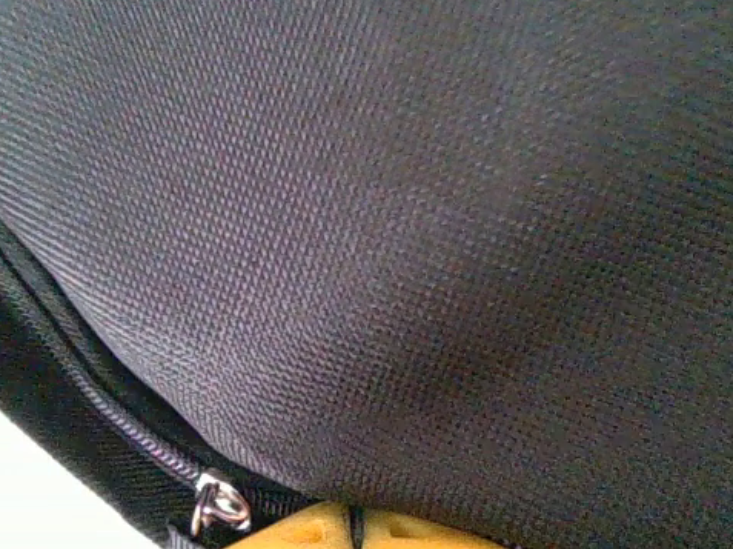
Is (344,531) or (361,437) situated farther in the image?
(361,437)

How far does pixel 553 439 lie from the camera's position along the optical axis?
95 mm

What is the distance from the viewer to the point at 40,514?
315mm

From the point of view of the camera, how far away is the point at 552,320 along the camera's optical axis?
9.2 centimetres

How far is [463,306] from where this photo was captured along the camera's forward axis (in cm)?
9.3

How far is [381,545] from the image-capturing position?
73 mm

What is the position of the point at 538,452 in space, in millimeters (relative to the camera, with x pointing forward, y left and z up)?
(95, -27, -28)

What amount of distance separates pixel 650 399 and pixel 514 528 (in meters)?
0.029

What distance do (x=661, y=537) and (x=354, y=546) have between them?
0.049 meters

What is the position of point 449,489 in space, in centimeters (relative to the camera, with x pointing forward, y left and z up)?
(9.6, -1.3, -3.5)

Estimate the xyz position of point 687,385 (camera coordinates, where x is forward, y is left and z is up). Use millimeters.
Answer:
(89, -47, -16)

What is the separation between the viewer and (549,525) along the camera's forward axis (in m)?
0.094

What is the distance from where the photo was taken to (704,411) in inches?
3.47

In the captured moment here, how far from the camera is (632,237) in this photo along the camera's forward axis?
3.43 inches

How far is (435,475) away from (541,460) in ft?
0.056

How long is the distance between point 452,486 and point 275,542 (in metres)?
0.033

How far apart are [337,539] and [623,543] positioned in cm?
4.7

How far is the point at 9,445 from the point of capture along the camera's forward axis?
0.314 m
